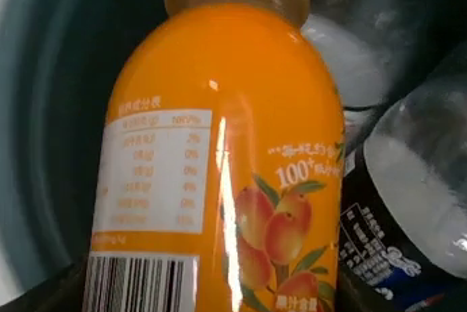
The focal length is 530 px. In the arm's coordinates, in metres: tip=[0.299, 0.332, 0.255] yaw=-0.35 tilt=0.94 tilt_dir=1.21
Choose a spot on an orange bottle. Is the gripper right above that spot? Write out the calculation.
Orange bottle: pixel (212, 260)
Where the gripper would land: (210, 269)
Gap right in the image ~ 0.001 m
Gap up in the image ~ 0.005 m
Image right, in the arm's axes = (cos(yaw), sin(yaw)) = (cos(-0.35), sin(-0.35)) = (0.939, -0.343)
Image up, in the arm's axes = (-sin(yaw), cos(yaw)) = (0.343, 0.939)
Move = gap right * image right + gap up * image up = 0.001 * (0.939, -0.343) + 0.005 * (0.343, 0.939) = (0.003, 0.004) m
Target = tip + move = (0.299, 0.332) + (0.003, 0.004) = (0.302, 0.336) m
Length of the move = sqrt(0.003**2 + 0.004**2) = 0.005 m
Lined up (within 0.02 m)? 0.005 < 0.02, so yes
